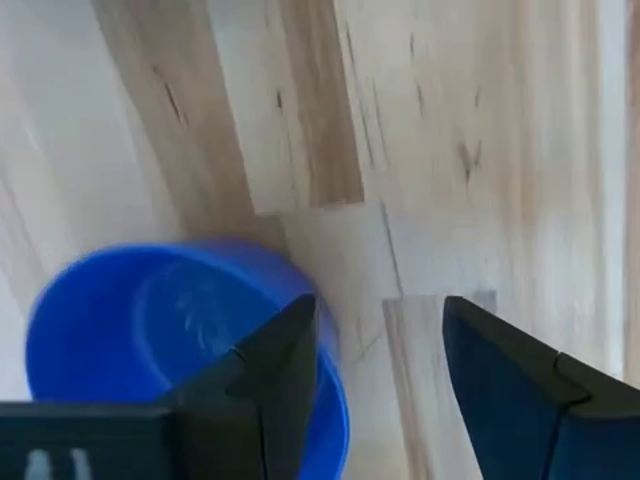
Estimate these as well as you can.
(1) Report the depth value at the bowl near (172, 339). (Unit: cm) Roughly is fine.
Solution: 20
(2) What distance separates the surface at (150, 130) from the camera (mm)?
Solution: 177
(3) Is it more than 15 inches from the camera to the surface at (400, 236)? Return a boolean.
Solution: False
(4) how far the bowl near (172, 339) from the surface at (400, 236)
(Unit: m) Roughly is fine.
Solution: 0.11
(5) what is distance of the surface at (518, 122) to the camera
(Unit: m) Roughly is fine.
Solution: 0.14
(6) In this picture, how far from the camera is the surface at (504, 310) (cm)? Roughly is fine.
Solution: 16
